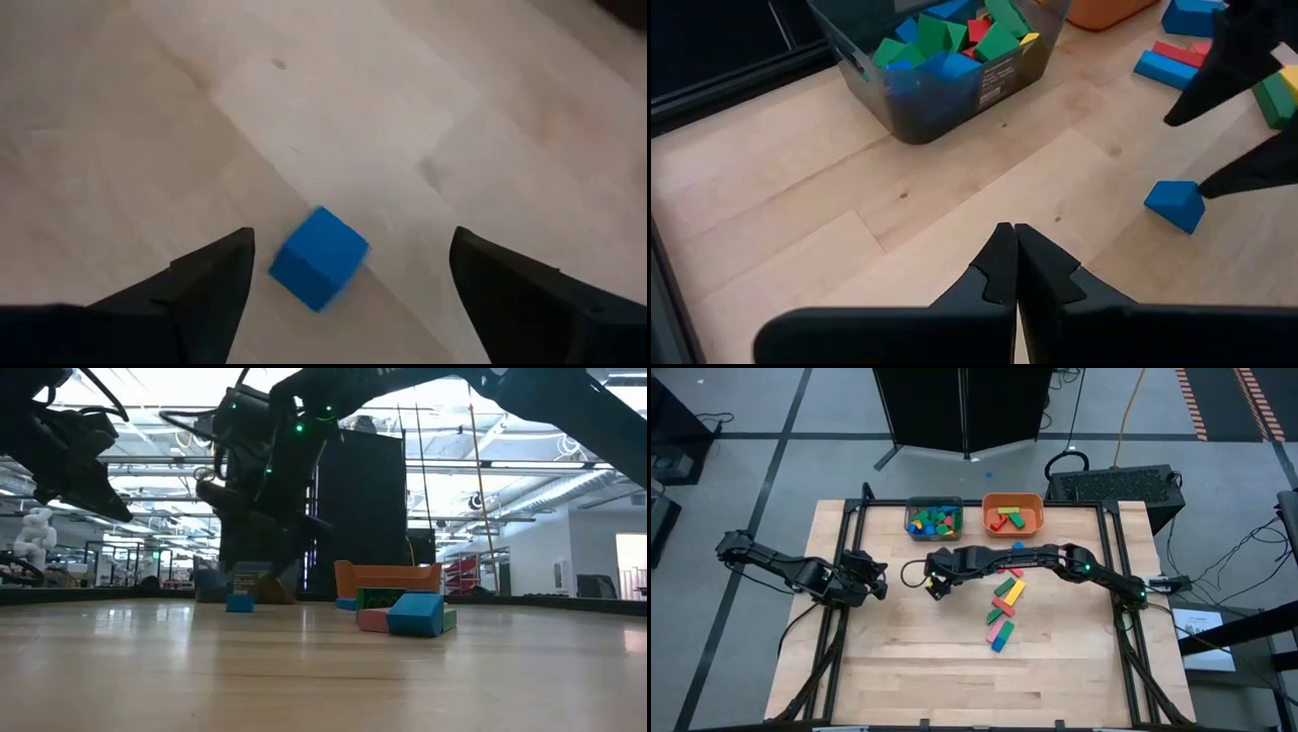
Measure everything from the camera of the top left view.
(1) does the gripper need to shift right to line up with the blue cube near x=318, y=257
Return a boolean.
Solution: false
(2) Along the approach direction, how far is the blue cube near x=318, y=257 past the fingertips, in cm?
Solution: 2.7 centimetres ahead.
